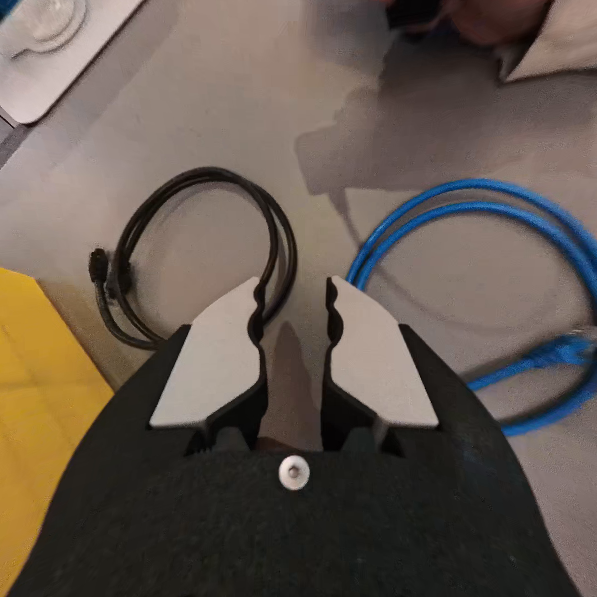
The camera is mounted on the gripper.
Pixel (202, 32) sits 24.7 cm from the camera.
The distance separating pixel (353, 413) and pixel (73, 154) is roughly 35.4 cm.
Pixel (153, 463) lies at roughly 5.4 cm from the camera.
